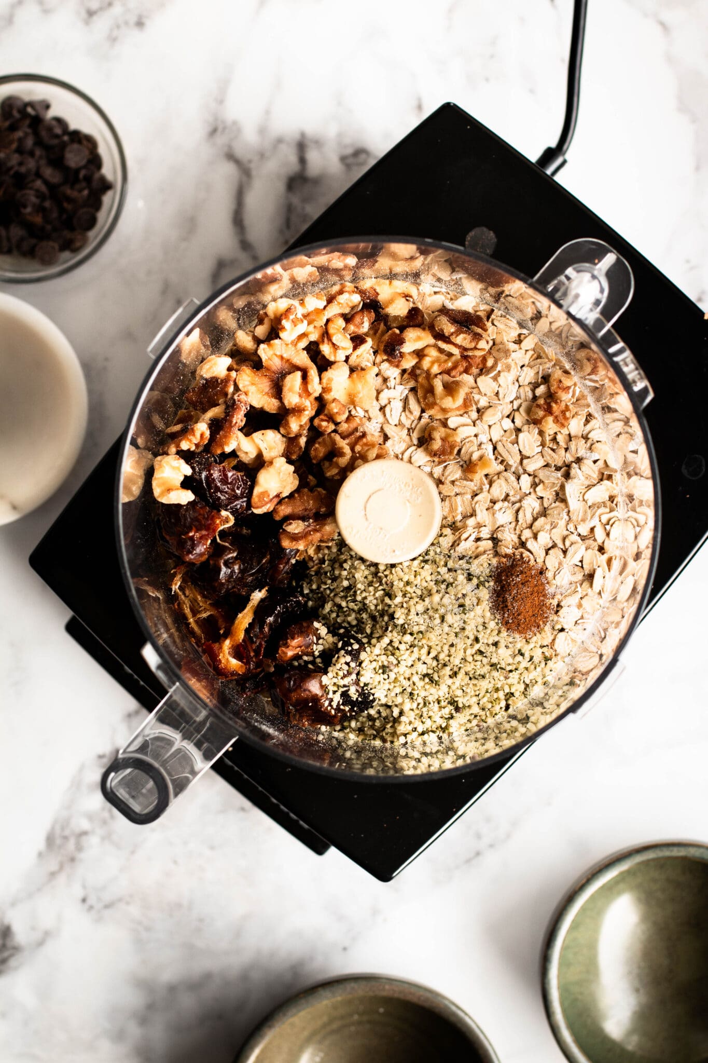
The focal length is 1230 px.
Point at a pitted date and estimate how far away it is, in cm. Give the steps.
Position in the image: (305, 698)
Opposite edges: (276, 675), (336, 723)
Apparent size = √((336 - 276)² + (723 - 675)²) = 77 px
Actual size ≈ 3.0 cm
Distance = focal length · actual size / apparent size = 1230 · 3.0 / 77 = 47.9 cm
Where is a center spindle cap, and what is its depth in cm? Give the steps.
Position in the image: (389, 510)
Opposite edges: (335, 510), (442, 512)
Apparent size = √((442 - 335)² + (512 - 510)²) = 107 px
Actual size ≈ 4.2 cm
Distance = focal length · actual size / apparent size = 1230 · 4.2 / 107 = 48.3 cm
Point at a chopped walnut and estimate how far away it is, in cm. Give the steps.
Position in the image: (275, 375)
Opposite edges: (245, 394), (307, 356)
Apparent size = √((307 - 245)² + (394 - 356)²) = 73 px
Actual size ≈ 2.8 cm
Distance = focal length · actual size / apparent size = 1230 · 2.8 / 73 = 47.2 cm
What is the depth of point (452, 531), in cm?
49.8
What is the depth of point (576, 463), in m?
0.493
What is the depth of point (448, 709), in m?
0.482
